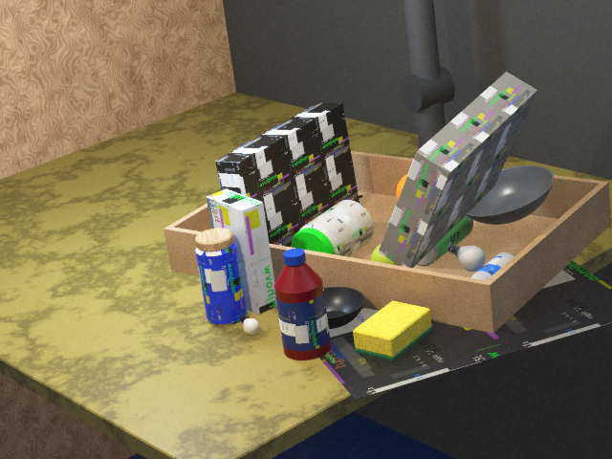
| the bottle located at [301, 309] camera depth (cm) | 192 |
| further back: the jar located at [337, 230] or the spot at [202, 188] | spot at [202, 188] |
| distance camera to the spot at [293, 202] (cm) | 228 |
| measured depth of the bowl located at [513, 195] (cm) | 225 |
| the bulb located at [250, 324] depth (cm) | 204 |
| camera proximity the spot at [491, 364] vs the spot at [210, 250] | spot at [210, 250] |
| the jar located at [337, 230]–the bottle located at [301, 309] distance (cm) | 29 |
